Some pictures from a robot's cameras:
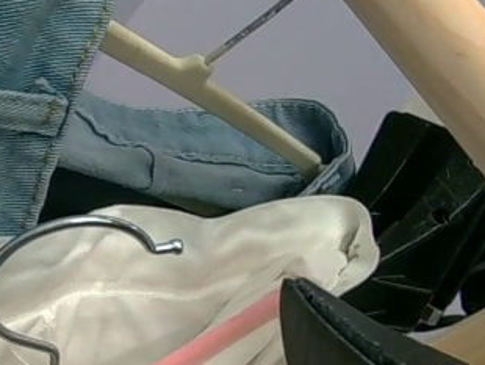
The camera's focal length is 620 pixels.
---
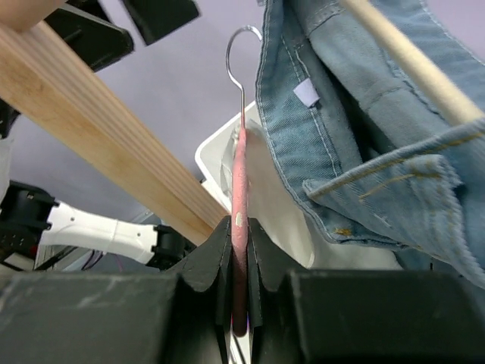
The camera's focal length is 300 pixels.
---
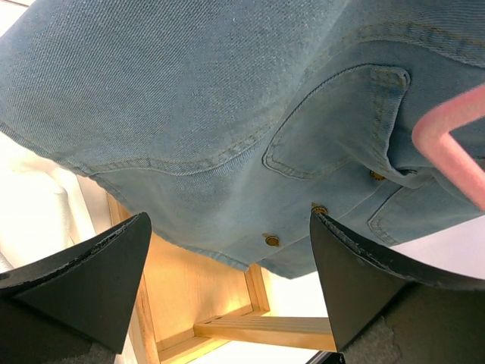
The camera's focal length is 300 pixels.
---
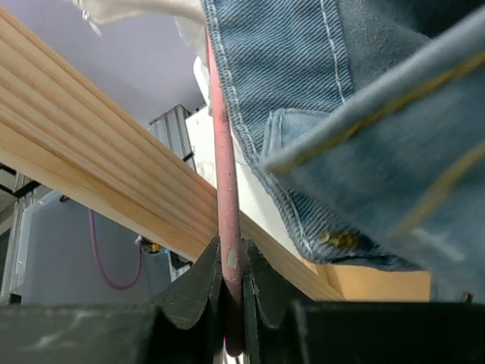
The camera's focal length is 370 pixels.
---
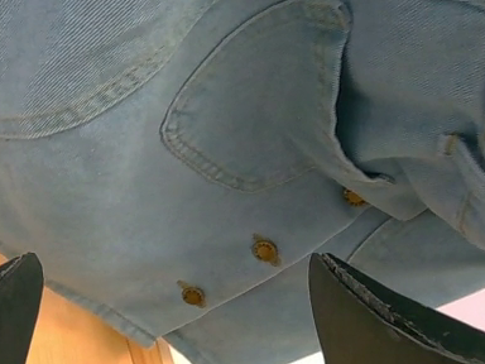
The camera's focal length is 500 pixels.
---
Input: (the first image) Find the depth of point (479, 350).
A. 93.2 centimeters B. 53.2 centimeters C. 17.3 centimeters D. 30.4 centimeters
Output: C. 17.3 centimeters
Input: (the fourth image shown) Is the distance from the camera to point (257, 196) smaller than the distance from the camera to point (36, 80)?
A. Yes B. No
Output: B. No
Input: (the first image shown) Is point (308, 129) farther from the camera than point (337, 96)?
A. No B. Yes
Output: A. No
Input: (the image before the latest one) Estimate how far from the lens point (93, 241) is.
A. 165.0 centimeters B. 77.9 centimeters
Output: B. 77.9 centimeters
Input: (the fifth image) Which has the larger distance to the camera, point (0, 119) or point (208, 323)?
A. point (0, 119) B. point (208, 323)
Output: B. point (208, 323)
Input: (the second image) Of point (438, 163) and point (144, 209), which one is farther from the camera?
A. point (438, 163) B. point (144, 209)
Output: B. point (144, 209)
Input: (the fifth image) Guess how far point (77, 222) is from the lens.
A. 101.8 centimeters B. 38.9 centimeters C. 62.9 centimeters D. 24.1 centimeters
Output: D. 24.1 centimeters
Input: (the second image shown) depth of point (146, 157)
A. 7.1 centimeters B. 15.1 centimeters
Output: B. 15.1 centimeters
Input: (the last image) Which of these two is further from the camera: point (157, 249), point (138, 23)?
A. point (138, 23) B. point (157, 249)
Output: B. point (157, 249)
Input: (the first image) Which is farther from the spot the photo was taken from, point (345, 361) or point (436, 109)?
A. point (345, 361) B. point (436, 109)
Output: B. point (436, 109)
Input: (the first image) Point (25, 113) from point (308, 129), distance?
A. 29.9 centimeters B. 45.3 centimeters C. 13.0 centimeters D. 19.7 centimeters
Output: D. 19.7 centimeters
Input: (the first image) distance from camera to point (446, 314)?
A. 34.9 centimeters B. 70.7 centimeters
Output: A. 34.9 centimeters
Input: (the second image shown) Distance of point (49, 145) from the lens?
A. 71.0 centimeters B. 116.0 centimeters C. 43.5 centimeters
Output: A. 71.0 centimeters
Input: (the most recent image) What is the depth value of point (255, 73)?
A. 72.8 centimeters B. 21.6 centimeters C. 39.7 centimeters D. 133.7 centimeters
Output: B. 21.6 centimeters
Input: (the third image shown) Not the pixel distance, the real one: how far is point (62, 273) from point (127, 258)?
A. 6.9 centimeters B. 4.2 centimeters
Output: B. 4.2 centimeters
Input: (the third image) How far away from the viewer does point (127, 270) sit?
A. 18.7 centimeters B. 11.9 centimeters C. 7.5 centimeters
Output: B. 11.9 centimeters
